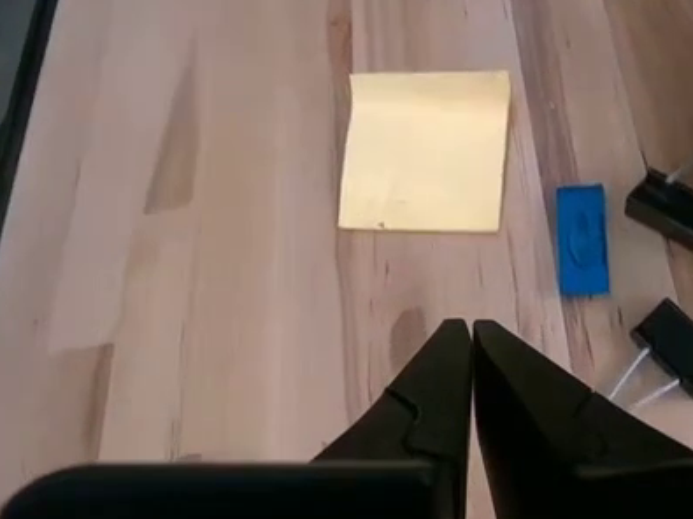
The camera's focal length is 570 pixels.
Would you say the clips at column 678, row 206 lies more than 20 inches from where the camera is? Write 1 for yes and 0 for no.
0
The spot at column 439, row 9 is how far from the camera? A rough figure will do.
~12 inches
Give me the range from the camera to the spot at column 604, row 35. A rough figure will do.
~10 inches
Give the depth of the spot at column 290, row 214 relative to the camera. A rough figure will do.
~11 inches
The spot at column 539, row 123: less than 20 inches from camera? Write 1 for yes and 0 for no.
1
Identify the one closer to the camera: the spot at column 239, row 95 or the spot at column 458, row 253.
the spot at column 458, row 253
Are the camera and the spot at column 139, row 426 separated by more than 4.6 inches? Write 1 for yes and 0 for no.
1
Give the 3D distance separating the spot at column 290, row 214 and the clips at column 678, row 206. A rough figure will do.
~7 inches
